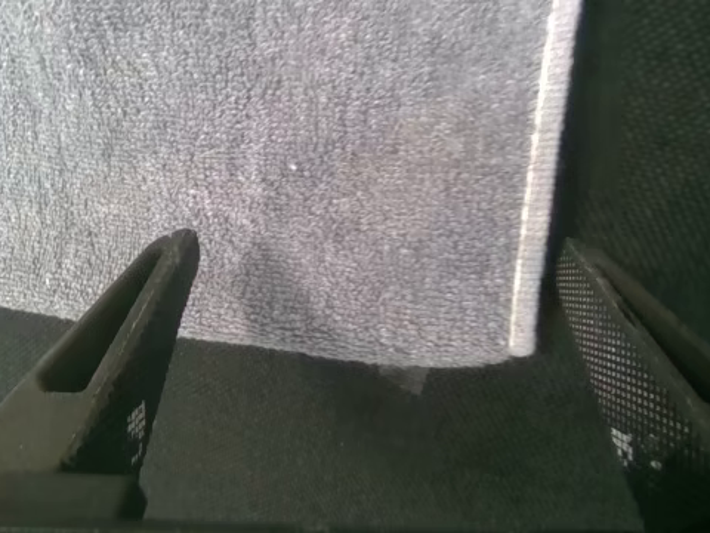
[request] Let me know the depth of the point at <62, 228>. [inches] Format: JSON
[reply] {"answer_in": 6.0}
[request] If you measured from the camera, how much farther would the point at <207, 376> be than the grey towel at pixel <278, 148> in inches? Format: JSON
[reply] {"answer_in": 1.2}
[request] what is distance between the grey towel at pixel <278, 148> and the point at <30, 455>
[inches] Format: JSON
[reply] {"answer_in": 3.6}
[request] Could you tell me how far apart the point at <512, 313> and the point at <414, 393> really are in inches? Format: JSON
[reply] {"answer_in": 1.6}
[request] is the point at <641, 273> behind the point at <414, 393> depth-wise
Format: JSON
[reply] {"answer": false}
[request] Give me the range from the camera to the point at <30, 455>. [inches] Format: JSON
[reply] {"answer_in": 2.6}
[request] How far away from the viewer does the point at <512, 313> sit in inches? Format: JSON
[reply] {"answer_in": 5.0}
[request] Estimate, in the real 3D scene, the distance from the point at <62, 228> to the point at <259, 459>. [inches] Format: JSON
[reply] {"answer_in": 4.0}
